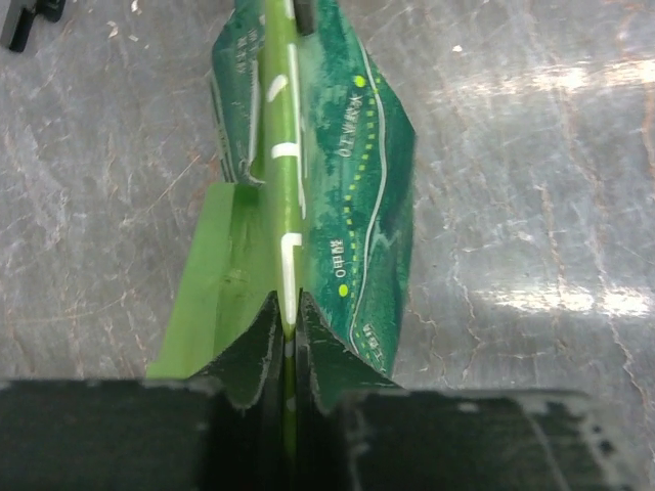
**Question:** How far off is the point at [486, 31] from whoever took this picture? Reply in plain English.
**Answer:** The photo places the point at [486, 31] at a depth of 28.5 cm.

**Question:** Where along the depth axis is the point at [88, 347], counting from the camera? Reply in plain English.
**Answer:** The point at [88, 347] sits 34.7 cm from the camera.

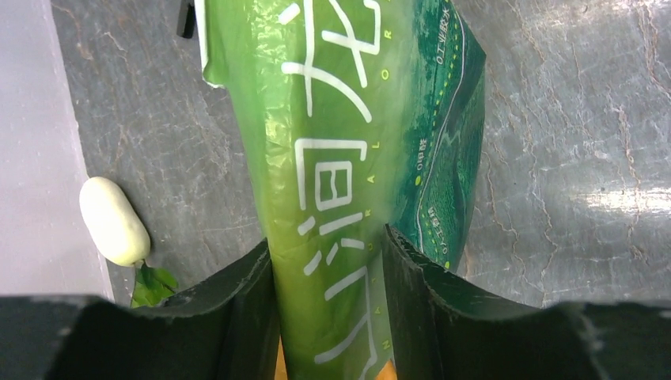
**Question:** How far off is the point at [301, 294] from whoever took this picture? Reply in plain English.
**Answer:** The photo places the point at [301, 294] at a depth of 11.1 cm.

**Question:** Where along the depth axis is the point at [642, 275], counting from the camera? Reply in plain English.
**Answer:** The point at [642, 275] sits 24.4 cm from the camera.

